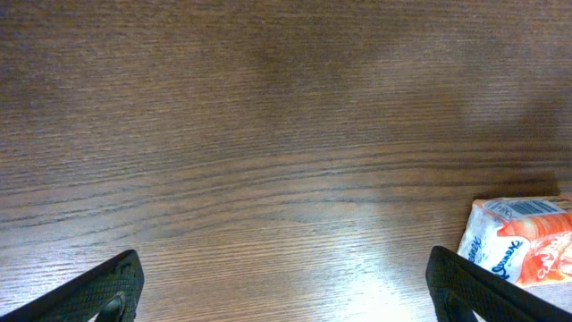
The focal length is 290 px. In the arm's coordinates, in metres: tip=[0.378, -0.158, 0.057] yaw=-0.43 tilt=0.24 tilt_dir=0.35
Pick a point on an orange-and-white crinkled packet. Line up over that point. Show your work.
Orange-and-white crinkled packet: at (517, 237)
Going straight down, the gripper lands at: (264, 190)
Error right in the image ≈ 0.143 m
Error up in the image ≈ -0.029 m
Image right, in the arm's axes = (cos(yaw), sin(yaw)) = (cos(-0.43), sin(-0.43)) = (0.909, -0.417)
Image up, in the arm's axes = (-sin(yaw), cos(yaw)) = (0.417, 0.909)
Move = error right * image right + error up * image up = 0.143 * (0.909, -0.417) + (-0.029) * (0.417, 0.909) = (0.118, -0.086) m
New position = tip + move = (0.378, -0.158) + (0.118, -0.086) = (0.496, -0.244) m
Distance to move = sqrt(0.118^2 + (-0.086)^2) = 0.146 m
Already lined up (within 0.02 m)? 0.146 >= 0.02, so no
